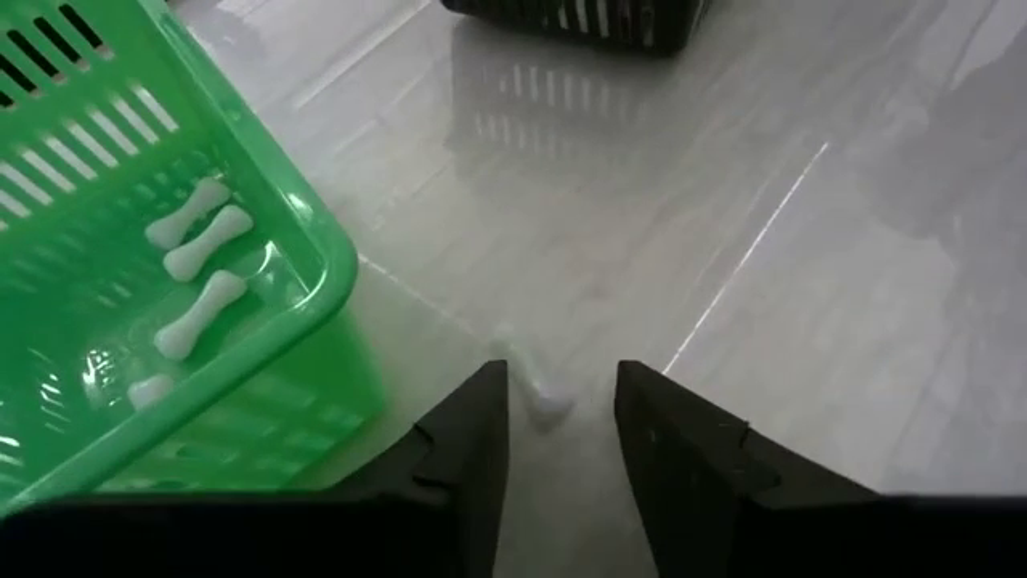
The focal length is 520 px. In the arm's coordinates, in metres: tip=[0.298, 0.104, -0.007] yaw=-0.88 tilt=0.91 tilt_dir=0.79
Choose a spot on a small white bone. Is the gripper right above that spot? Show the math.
Small white bone: at (546, 398)
Spot straight below the gripper: (567, 390)
Offset right in the picture: about -0.005 m
Offset up in the picture: about -0.001 m
Picture right, in the arm's axes = (cos(yaw), sin(yaw)) = (cos(-0.88), sin(-0.88)) = (0.637, -0.771)
Picture up, in the arm's axes = (-sin(yaw), cos(yaw)) = (0.771, 0.637)
Move = offset right * picture right + offset up * picture up = -0.005 * (0.637, -0.771) + (-0.001) * (0.771, 0.637) = (-0.004, 0.003) m
Target = tip + move = (0.298, 0.104) + (-0.004, 0.003) = (0.294, 0.107) m
Distance to move = sqrt((-0.004)^2 + 0.003^2) = 0.005 m
Lined up (within 0.02 m)? 0.005 < 0.02, so yes
